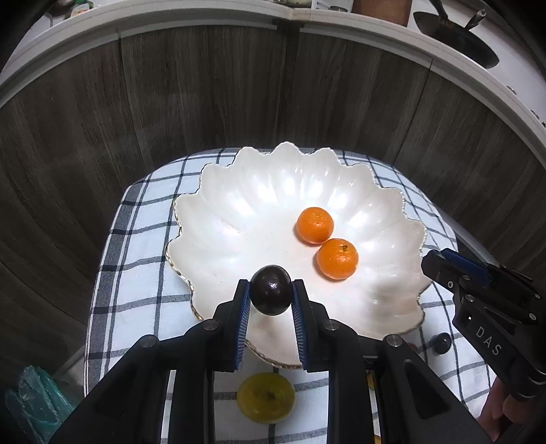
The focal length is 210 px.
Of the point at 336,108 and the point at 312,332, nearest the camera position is the point at 312,332.
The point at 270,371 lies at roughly 0.17 metres from the camera.
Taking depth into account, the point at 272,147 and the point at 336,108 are 0.28 metres apart.
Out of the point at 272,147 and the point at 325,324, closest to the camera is the point at 325,324.
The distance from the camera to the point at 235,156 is 0.26 metres.
